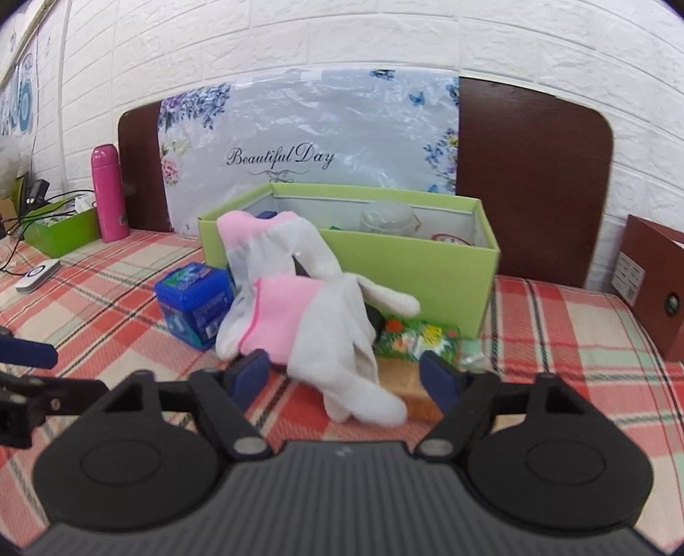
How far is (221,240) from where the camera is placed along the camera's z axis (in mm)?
286

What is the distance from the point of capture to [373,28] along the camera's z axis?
31.7 centimetres

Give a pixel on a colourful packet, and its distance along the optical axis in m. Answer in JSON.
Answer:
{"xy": [417, 338], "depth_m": 0.242}

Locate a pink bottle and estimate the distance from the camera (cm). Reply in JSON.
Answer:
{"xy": [109, 192], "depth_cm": 47.9}

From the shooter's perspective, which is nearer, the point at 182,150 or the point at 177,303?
the point at 177,303

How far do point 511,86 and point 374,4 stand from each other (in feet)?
0.673

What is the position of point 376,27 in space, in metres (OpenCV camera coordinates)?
(0.043, -0.322, 0.315)

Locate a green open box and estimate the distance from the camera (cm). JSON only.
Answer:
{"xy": [410, 261], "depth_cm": 24.1}

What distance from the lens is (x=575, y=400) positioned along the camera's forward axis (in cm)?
6.6

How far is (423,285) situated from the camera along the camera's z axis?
0.247 meters

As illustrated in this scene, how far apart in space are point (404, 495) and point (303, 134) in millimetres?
413

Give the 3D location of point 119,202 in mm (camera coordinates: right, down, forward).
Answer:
(-442, -148, 504)

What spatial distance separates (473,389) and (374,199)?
327mm

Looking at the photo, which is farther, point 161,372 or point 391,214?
point 391,214

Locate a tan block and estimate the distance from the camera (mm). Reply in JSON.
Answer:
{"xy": [406, 385], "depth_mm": 191}

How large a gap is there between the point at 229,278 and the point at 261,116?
9.86 inches

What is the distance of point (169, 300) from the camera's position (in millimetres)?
234

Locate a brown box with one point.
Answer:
(654, 282)

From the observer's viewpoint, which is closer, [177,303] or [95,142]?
[177,303]

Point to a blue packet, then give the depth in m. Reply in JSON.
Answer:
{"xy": [194, 299], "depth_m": 0.231}

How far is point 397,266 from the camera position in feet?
0.809

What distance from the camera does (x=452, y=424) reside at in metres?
0.065

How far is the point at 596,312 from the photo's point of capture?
10.89 inches
